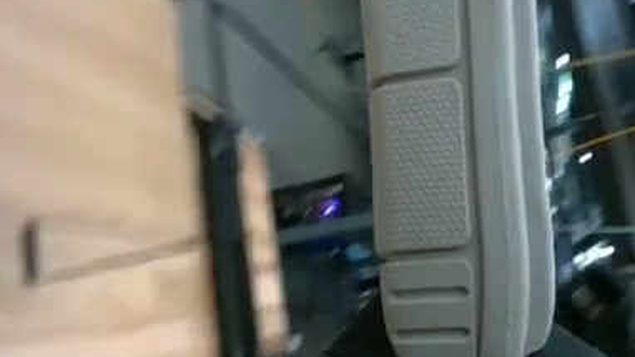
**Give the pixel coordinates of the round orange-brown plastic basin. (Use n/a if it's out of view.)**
n/a

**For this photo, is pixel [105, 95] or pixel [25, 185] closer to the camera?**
pixel [25, 185]

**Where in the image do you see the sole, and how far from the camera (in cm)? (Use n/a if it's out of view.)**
[444, 246], 7.3 cm

